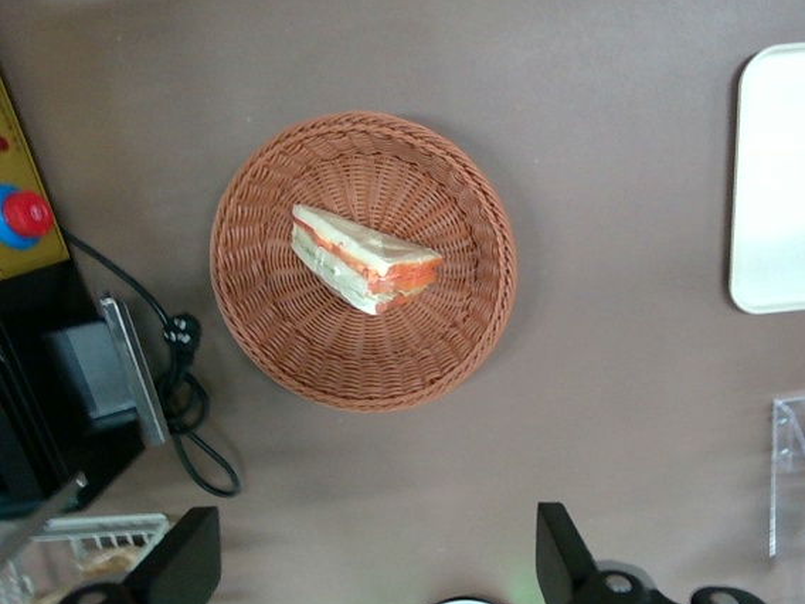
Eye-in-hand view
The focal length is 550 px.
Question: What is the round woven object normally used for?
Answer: It is normally used for holding or serving things such as bread or fruit.

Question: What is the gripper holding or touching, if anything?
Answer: Nothing

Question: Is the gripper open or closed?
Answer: The gripper is open, with its two black fingers spread wide apart.

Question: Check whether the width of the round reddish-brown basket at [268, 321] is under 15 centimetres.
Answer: no

